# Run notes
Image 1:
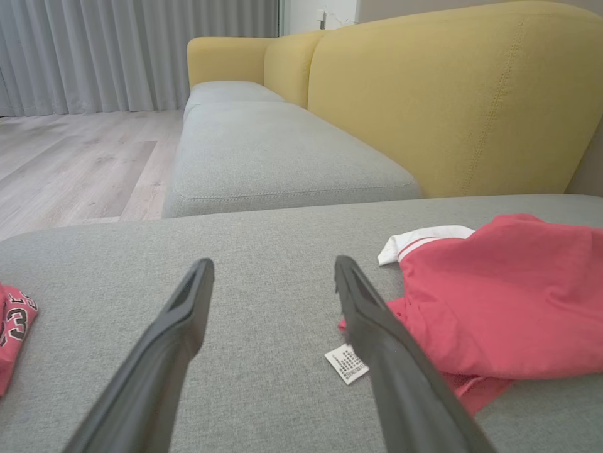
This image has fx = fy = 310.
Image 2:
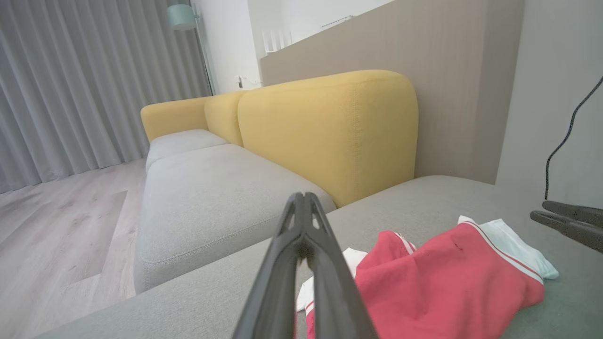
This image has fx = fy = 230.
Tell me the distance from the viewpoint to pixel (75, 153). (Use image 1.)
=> 1858 millimetres
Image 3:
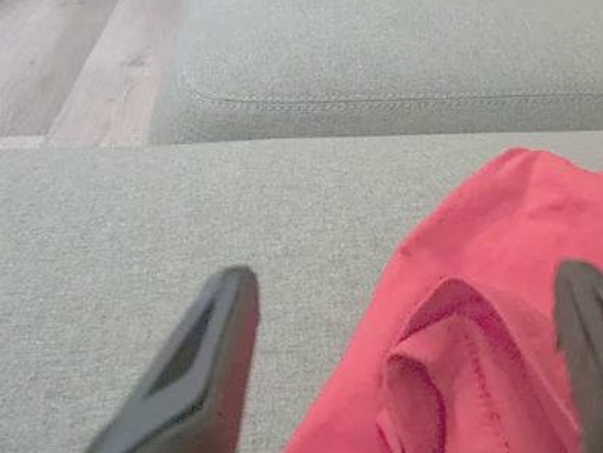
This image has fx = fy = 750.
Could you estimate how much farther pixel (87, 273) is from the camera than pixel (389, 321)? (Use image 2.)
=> 767 millimetres
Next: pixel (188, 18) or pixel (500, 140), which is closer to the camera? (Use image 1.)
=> pixel (500, 140)
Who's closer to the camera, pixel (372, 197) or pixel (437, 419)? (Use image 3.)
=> pixel (437, 419)
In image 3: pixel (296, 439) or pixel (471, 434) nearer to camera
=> pixel (471, 434)
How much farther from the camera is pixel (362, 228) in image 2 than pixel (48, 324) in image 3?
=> 149 millimetres
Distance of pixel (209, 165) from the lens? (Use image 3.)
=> 433 millimetres
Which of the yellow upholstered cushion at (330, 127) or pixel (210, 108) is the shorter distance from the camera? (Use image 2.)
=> the yellow upholstered cushion at (330, 127)
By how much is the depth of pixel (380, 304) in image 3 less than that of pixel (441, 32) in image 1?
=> 442 millimetres
